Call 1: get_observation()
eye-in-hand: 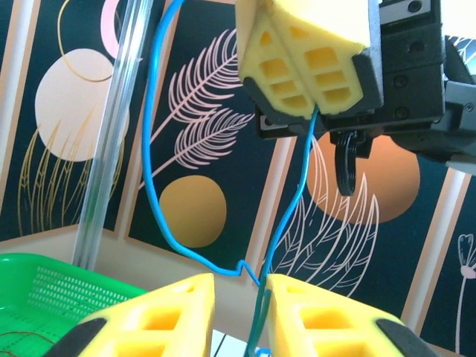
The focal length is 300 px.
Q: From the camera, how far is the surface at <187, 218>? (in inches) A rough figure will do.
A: 28
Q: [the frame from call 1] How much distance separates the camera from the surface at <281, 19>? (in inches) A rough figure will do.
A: 4
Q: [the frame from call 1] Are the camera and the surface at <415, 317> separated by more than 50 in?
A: Nope.
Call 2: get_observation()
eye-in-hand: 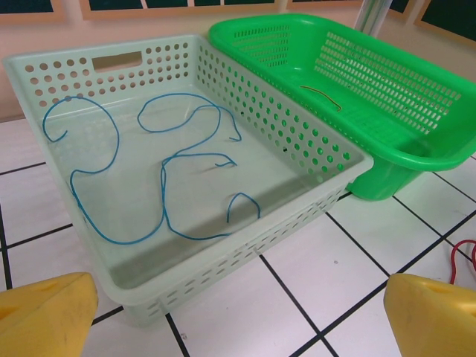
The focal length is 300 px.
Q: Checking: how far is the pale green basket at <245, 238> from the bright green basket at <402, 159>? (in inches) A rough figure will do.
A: 6
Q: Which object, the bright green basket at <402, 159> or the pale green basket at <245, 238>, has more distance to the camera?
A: bright green basket
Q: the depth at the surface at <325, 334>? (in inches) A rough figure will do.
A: 9
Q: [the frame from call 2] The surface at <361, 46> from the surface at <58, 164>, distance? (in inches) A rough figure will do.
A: 19
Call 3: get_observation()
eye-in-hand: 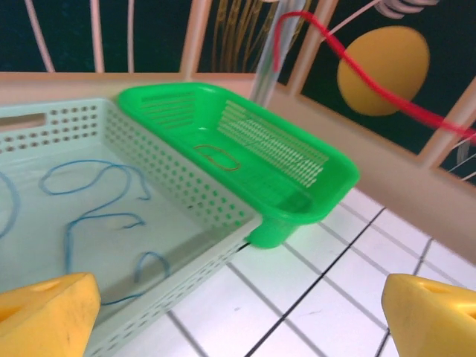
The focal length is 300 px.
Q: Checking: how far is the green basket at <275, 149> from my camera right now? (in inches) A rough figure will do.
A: 23
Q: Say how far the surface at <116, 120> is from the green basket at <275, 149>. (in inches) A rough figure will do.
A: 11
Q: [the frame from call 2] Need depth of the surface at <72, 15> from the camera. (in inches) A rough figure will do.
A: 15
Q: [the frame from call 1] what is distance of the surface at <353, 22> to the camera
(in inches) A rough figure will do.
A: 4
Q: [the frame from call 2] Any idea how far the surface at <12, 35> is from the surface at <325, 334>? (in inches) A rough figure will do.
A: 18
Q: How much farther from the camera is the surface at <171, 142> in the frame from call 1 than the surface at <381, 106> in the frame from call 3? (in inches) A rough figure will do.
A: 4
